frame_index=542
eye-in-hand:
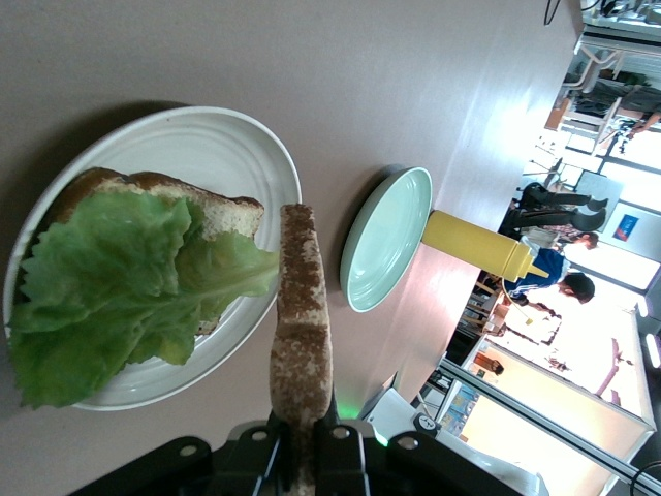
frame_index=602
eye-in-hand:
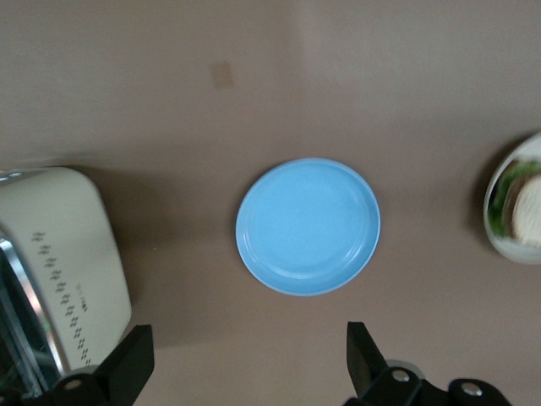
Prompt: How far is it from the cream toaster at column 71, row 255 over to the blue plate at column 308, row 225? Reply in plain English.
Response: In the real scene, the cream toaster at column 71, row 255 and the blue plate at column 308, row 225 are separated by 0.287 m, point to point.

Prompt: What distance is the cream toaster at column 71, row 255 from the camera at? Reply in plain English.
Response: Seen from the camera, the cream toaster at column 71, row 255 lies at a depth of 0.330 m.

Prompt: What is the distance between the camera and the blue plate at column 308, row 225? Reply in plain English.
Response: The picture puts the blue plate at column 308, row 225 at a depth of 0.461 m.

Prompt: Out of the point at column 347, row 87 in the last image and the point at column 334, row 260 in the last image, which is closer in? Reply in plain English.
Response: Depth-wise, of the point at column 347, row 87 in the last image and the point at column 334, row 260 in the last image, the nearer is the point at column 347, row 87 in the last image.

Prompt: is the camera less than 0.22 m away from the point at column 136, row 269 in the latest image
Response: No.

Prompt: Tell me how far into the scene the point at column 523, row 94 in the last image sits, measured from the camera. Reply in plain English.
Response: Along the camera's viewing axis, the point at column 523, row 94 in the last image is 0.439 m out.

